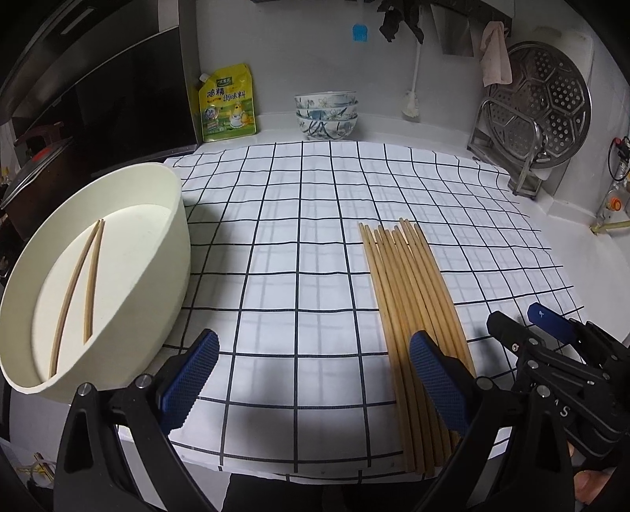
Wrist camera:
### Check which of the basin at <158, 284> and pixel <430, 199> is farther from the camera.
Pixel <430, 199>

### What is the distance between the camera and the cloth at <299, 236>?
25 cm

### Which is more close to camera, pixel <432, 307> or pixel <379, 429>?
Pixel <379, 429>

